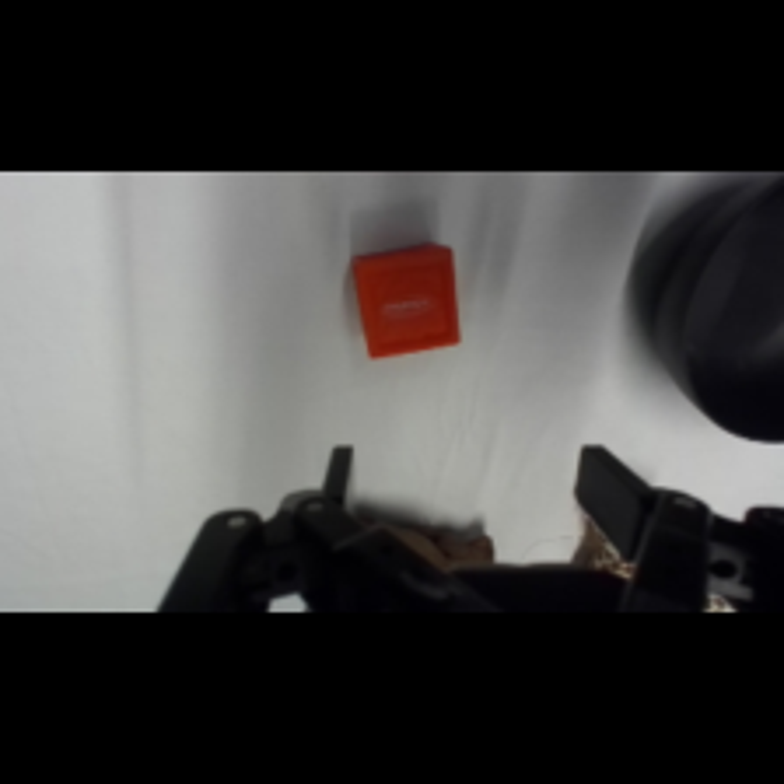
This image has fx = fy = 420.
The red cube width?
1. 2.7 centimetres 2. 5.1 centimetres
2.
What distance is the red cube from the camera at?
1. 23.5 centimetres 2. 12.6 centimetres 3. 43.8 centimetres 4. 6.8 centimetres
1.
